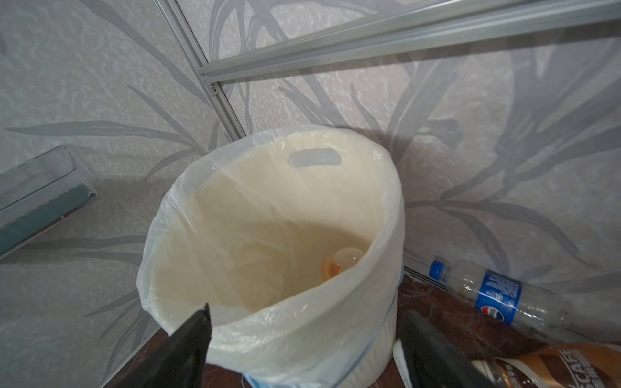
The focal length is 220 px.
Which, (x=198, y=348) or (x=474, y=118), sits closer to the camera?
(x=198, y=348)

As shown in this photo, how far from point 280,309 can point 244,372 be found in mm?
55

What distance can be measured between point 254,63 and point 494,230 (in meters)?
0.45

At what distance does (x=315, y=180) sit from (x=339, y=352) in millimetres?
242

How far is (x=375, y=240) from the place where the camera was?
0.15 metres

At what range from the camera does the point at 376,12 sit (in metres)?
0.23

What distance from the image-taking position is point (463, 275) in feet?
1.15

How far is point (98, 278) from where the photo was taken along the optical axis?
490mm

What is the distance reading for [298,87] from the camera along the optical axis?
377 mm

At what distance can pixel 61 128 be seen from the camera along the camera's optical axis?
0.40m

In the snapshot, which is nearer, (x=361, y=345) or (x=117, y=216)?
(x=361, y=345)

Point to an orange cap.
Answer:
(344, 262)

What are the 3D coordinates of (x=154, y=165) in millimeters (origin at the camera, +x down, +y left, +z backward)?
(-65, 345, -512)

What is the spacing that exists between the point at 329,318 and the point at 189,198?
0.763 ft

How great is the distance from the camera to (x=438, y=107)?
25.6cm

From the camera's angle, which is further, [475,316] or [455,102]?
[475,316]

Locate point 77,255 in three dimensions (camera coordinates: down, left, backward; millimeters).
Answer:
(117, 470, -455)

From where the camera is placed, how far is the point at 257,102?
0.48 meters
